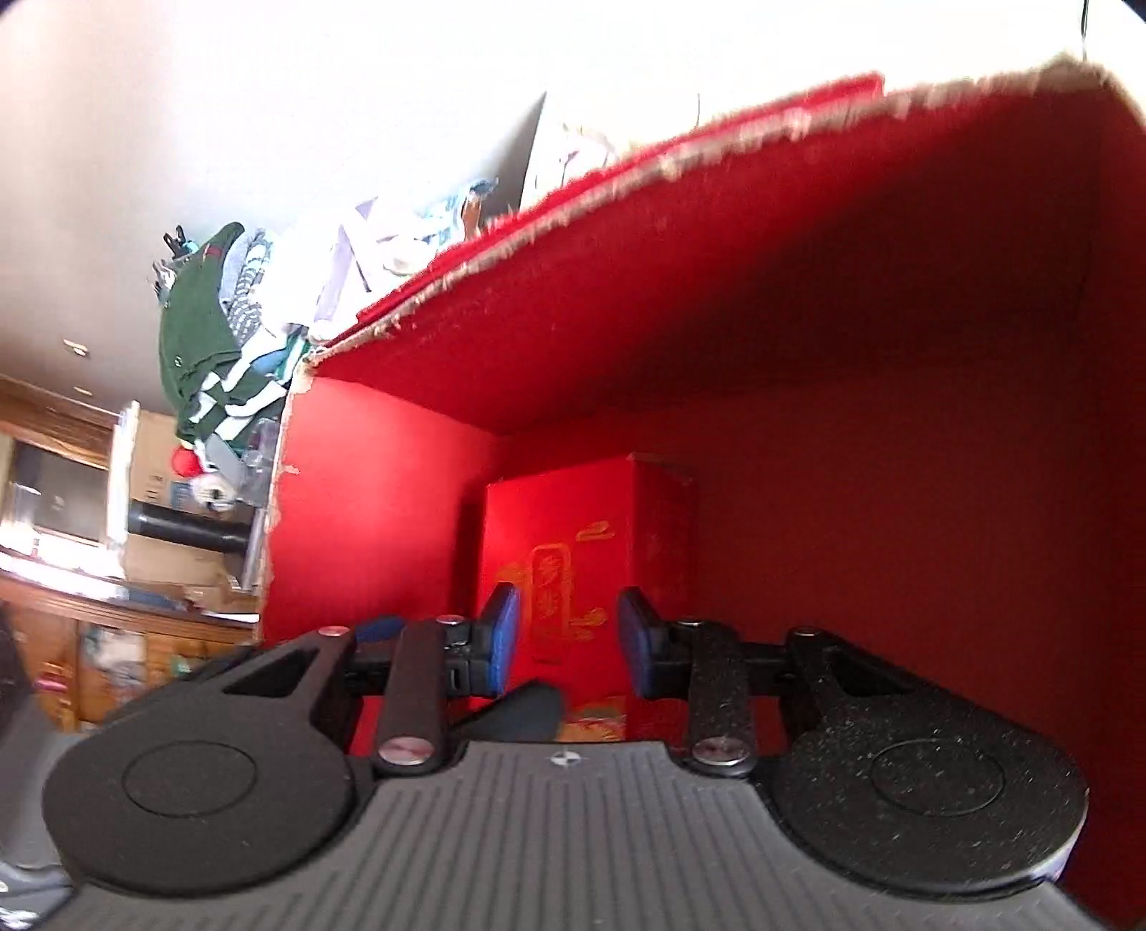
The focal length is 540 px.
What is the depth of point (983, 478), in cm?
14.4
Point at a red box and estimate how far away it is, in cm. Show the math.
Position in the image: (574, 535)
Edges: (579, 705), (589, 463)
Span in the image = sqrt((589 - 579)^2 + (705 - 463)^2) = 242 px
Real span: about 9.5 cm
Distance = focal length * real span / span in the image = 540 * 9.5 / 242 = 21.2 cm
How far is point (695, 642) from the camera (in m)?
0.090
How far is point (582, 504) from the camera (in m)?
0.210
